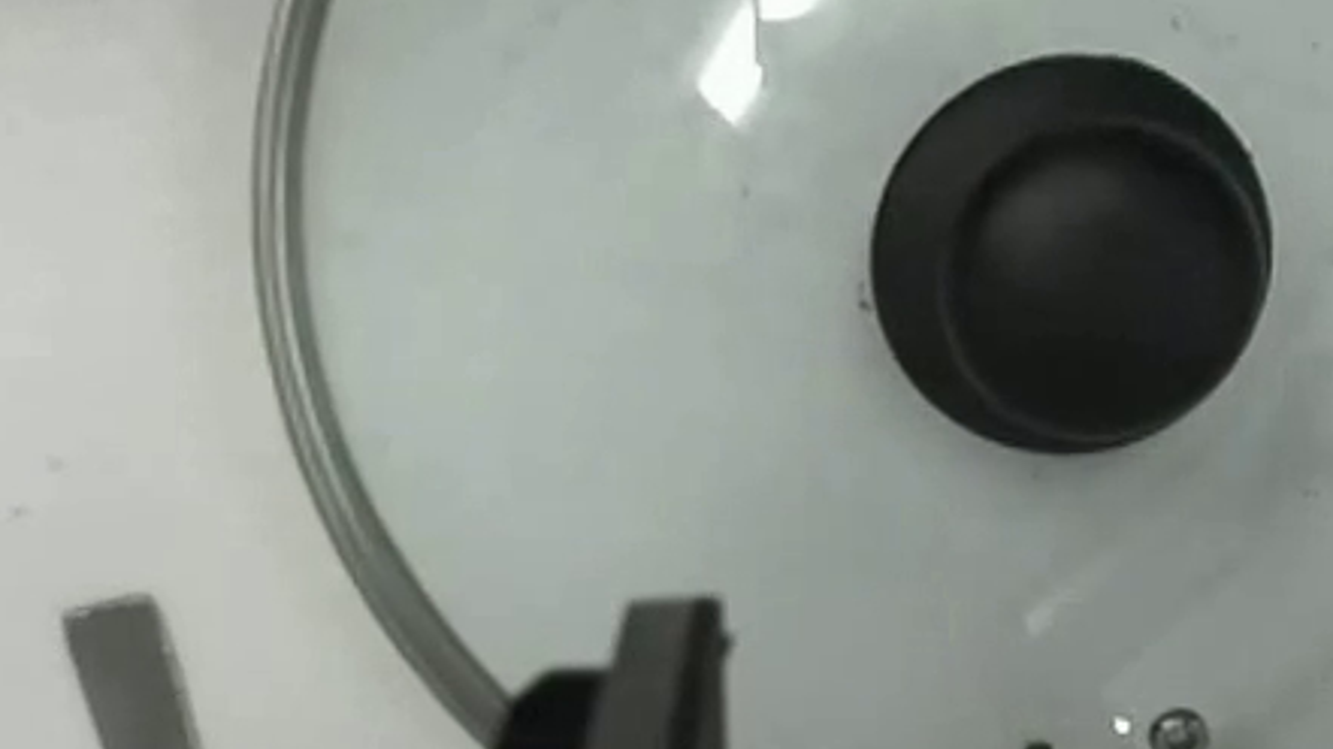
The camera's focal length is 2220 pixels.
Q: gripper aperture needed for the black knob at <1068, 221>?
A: 2.3 inches
